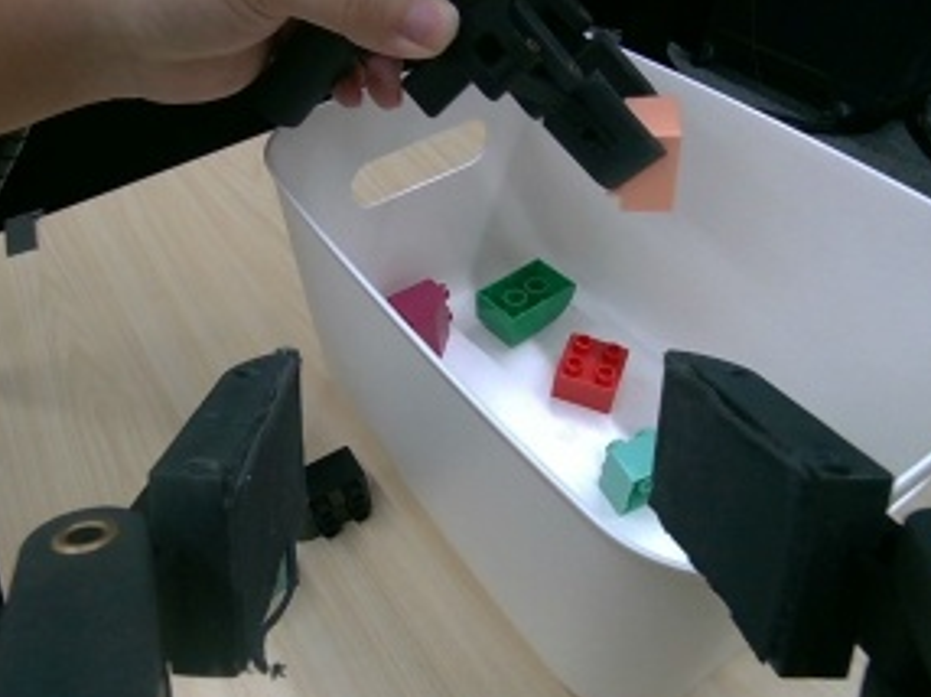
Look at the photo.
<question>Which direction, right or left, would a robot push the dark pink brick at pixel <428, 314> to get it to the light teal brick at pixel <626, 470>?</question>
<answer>right</answer>
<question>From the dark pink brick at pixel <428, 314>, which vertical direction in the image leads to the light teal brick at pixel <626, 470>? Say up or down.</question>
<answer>down</answer>
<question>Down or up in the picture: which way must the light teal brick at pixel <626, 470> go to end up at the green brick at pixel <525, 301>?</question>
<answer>up</answer>
